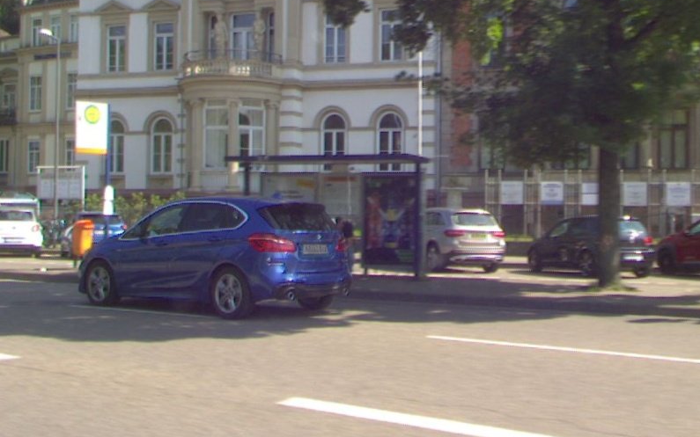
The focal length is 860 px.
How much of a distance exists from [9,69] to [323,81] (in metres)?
37.0

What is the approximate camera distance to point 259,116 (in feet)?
120

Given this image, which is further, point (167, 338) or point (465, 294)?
point (465, 294)

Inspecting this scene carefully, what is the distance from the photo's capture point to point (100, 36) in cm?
4051

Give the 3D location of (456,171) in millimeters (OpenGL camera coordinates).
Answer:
(4340, 1805, -34570)

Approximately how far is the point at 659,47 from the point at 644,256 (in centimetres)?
596

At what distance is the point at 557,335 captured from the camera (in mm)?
9655

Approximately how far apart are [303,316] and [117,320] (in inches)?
89.9

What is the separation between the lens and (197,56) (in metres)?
37.7

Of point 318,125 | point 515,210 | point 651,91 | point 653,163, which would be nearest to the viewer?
point 651,91

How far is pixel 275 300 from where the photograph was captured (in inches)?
425

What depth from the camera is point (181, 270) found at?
11.6 m

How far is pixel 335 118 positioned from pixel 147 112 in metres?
8.51

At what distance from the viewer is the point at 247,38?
3775 cm

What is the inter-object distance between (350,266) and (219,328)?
2059mm

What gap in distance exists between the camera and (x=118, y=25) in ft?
132

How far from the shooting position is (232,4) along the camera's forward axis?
37628 millimetres

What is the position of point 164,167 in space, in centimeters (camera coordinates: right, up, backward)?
(-829, 225, -3952)

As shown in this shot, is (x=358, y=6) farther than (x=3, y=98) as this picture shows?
No

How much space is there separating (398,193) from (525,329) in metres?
7.35

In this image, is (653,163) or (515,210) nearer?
(653,163)

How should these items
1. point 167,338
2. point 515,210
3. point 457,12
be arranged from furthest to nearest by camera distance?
point 515,210
point 457,12
point 167,338

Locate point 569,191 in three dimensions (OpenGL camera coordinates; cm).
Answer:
(792, 95, -3064)
